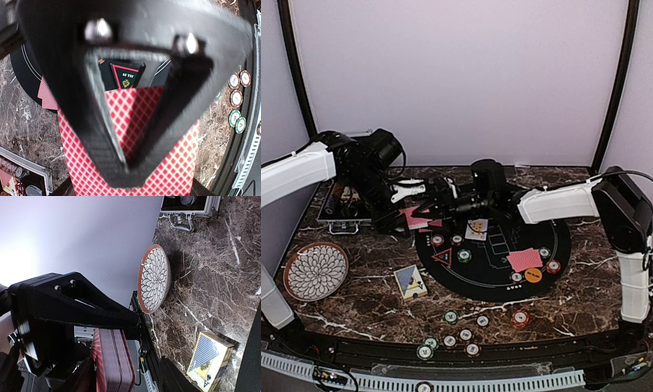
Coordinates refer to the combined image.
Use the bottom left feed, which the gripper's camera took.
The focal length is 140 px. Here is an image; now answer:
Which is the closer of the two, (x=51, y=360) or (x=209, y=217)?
(x=51, y=360)

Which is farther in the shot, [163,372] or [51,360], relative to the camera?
[51,360]

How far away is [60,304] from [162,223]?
434 mm

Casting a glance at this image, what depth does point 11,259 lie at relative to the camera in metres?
0.460

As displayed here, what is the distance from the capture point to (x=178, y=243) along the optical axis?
328 millimetres

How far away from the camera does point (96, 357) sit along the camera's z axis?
8.4 cm

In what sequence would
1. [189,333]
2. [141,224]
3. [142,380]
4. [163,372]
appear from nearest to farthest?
[163,372] → [189,333] → [142,380] → [141,224]

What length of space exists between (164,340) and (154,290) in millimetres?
155

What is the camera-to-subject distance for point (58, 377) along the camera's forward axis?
106 mm

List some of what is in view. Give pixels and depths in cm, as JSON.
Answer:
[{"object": "deck", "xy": [109, 367], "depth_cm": 6.0}]

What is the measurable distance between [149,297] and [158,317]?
0.072 metres

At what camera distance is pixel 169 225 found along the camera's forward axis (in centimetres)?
36.7

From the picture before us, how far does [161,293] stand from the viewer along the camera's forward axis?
1.237ft

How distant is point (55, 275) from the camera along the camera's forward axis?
0.379ft

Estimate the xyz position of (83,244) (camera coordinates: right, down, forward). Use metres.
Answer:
(-0.166, -0.194, 0.500)

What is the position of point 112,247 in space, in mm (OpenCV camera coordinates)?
(-58, -183, 529)

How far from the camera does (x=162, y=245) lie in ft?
1.354

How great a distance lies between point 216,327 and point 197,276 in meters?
0.109
